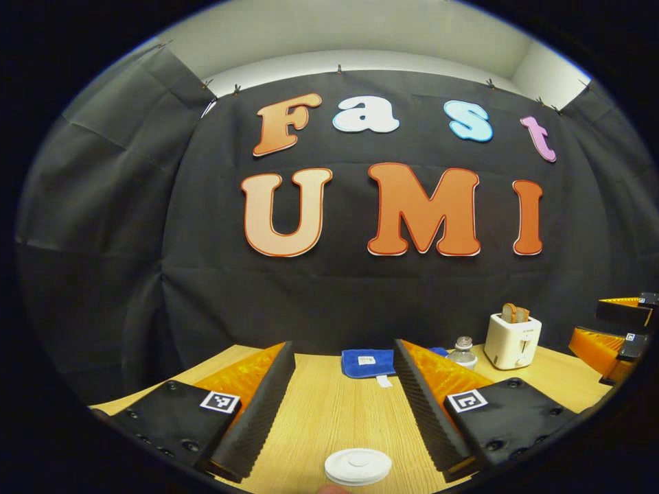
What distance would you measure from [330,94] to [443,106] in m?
0.45

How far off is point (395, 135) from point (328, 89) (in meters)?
0.39

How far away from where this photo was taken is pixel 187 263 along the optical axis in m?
0.67

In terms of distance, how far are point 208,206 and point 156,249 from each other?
0.875 feet

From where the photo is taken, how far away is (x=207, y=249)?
0.69 metres

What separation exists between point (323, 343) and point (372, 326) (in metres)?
0.18

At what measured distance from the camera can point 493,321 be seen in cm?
48.2

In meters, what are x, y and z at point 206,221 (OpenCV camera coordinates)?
(-0.440, -0.103, 0.692)

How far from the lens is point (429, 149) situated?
606mm

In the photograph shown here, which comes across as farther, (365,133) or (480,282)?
(365,133)

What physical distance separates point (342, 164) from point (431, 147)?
309mm

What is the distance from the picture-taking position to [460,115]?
58.9 cm

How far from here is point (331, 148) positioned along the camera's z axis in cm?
66.0

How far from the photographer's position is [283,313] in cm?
67.2

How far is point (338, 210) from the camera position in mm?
650

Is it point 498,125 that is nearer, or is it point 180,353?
point 498,125

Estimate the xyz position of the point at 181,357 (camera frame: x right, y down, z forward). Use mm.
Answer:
(-609, 497, 631)

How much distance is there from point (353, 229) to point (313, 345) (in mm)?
451

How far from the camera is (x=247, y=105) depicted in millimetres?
735

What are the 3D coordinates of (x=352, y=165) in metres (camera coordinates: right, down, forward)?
(0.070, -0.291, 0.647)
